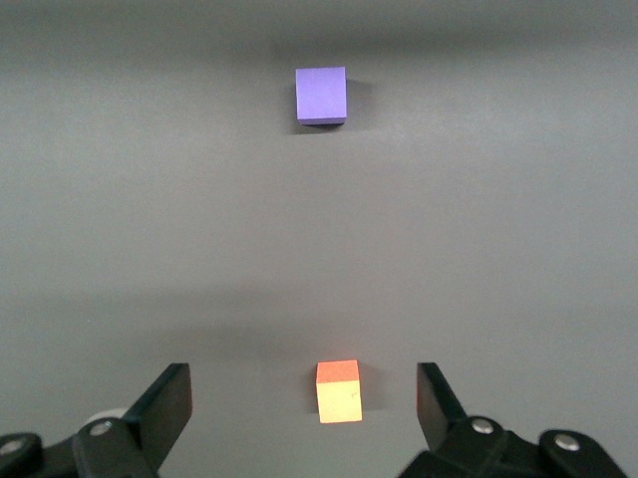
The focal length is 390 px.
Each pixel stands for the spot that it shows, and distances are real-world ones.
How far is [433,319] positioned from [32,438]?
1.748 feet

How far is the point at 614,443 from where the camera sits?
0.599 m

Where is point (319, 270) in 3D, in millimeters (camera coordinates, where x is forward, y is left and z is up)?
(567, 3, -44)

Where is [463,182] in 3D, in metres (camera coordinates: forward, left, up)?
(0.540, -0.199, 0.081)

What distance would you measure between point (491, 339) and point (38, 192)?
2.316ft

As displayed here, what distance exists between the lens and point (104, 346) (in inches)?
23.50

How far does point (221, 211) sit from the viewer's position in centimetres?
55.7

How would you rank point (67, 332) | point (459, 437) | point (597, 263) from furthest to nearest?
point (67, 332)
point (597, 263)
point (459, 437)

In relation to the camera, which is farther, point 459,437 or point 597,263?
point 597,263

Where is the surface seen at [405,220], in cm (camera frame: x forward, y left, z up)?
(55.1, -11.9, 2.8)

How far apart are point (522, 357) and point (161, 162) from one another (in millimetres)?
606

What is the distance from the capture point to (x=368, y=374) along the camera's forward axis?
591mm

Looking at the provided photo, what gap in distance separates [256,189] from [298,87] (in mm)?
153

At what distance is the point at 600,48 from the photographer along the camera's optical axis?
19.95 inches

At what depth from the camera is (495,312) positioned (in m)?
0.570

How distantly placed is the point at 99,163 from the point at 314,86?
33.0 cm

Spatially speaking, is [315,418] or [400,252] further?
[315,418]

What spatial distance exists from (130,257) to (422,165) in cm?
44.6

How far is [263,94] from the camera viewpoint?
0.529 meters

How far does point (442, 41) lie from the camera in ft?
1.677

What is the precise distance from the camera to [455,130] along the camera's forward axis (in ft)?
1.736

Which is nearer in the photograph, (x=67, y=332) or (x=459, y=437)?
(x=459, y=437)

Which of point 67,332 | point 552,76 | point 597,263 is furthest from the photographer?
point 67,332
